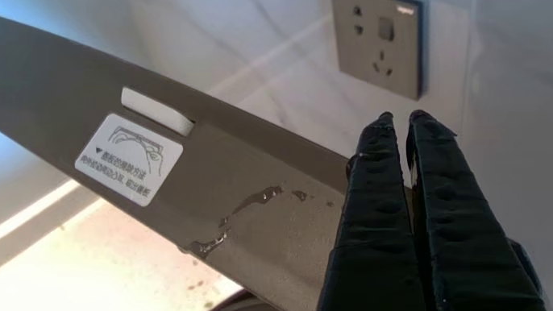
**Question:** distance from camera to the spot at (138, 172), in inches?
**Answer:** Somewhere near 6.6 inches.

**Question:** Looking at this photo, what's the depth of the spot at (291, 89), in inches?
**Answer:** Around 23.0 inches.

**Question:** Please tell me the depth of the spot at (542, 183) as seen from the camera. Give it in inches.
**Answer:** The depth is 15.3 inches.

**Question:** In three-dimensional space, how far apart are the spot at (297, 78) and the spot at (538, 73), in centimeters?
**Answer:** Roughly 27.5 centimeters in a straight line.

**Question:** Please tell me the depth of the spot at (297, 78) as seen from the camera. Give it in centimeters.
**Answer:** It's about 56.3 centimeters away.

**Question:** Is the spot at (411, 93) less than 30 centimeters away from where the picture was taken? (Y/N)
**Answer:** N

